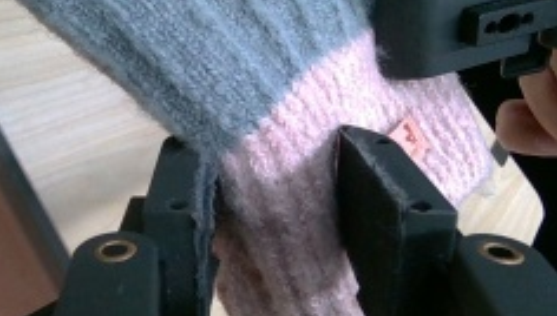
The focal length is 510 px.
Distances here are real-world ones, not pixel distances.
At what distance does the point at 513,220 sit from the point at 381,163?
50.9 centimetres

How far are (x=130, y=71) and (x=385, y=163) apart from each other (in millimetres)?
55

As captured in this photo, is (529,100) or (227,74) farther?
(529,100)

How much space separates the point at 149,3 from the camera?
4.02 inches

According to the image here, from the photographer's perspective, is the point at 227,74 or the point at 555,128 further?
the point at 555,128

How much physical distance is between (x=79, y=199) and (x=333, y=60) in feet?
0.58

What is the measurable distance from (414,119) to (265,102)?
48mm

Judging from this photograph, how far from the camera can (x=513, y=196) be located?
561 mm

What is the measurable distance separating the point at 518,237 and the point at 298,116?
48.3cm

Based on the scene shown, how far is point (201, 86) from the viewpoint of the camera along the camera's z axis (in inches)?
4.14

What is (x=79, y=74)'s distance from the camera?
281 mm

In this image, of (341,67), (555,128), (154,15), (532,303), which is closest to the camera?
(532,303)

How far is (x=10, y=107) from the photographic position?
0.25 metres

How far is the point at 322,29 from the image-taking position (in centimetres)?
12.2

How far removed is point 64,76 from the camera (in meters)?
0.28

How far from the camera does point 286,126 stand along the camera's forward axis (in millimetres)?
111

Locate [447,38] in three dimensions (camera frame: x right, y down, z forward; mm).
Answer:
(40, -28, 124)

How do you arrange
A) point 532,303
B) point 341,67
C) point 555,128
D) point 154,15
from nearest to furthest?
point 532,303, point 154,15, point 341,67, point 555,128

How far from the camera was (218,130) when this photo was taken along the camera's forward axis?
0.10 m

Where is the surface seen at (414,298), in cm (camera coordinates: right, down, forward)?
(1.8, 1.8, 7.0)

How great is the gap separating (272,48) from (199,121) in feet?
0.08

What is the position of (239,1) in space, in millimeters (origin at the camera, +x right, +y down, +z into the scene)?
(-9, -35, 111)

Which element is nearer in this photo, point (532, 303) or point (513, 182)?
point (532, 303)
